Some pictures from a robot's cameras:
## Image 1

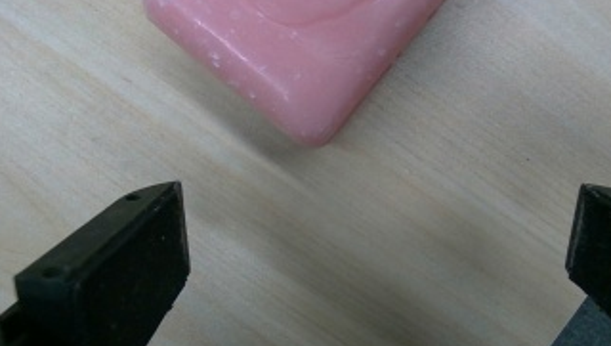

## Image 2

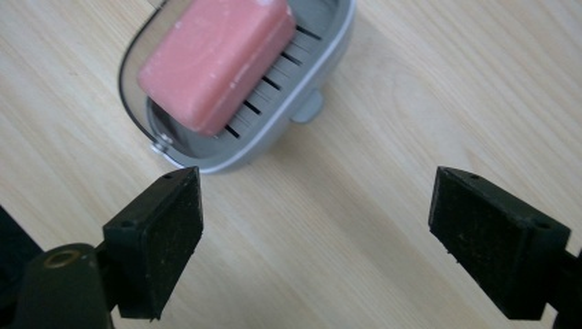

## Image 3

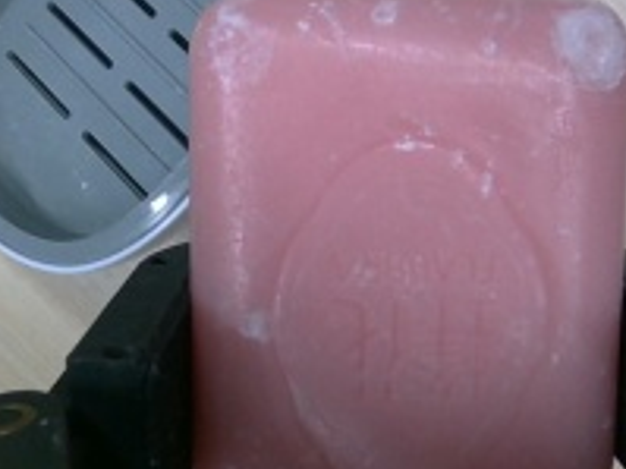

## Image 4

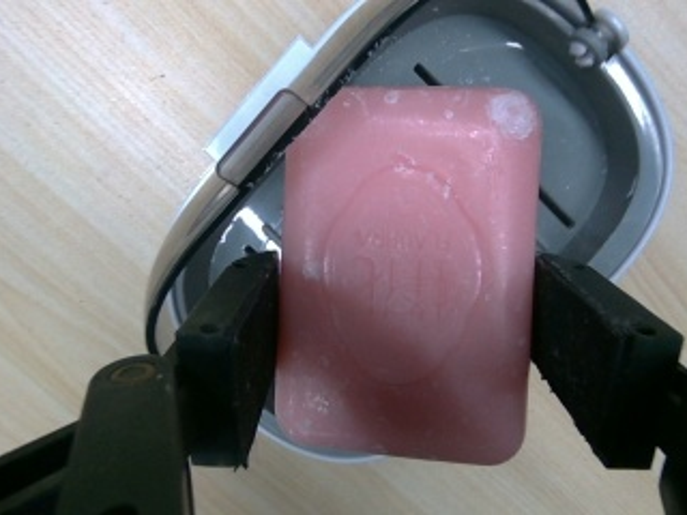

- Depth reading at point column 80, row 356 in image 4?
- 0.178 m.
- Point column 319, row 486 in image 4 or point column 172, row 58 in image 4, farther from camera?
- It's point column 319, row 486 in image 4.
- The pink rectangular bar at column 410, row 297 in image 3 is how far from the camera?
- Somewhere near 0.074 m.
